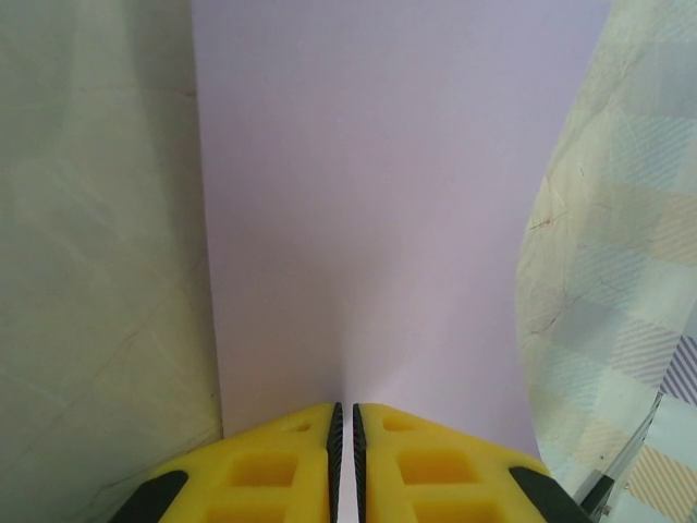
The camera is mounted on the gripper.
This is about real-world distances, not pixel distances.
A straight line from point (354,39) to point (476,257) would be 6.7 cm long.
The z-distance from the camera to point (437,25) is 7.8 cm.
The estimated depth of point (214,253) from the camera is 6.2 cm.
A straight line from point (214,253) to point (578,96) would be 11.7 cm long.
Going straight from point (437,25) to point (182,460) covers 8.6 cm.
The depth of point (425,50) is 7.8 cm.
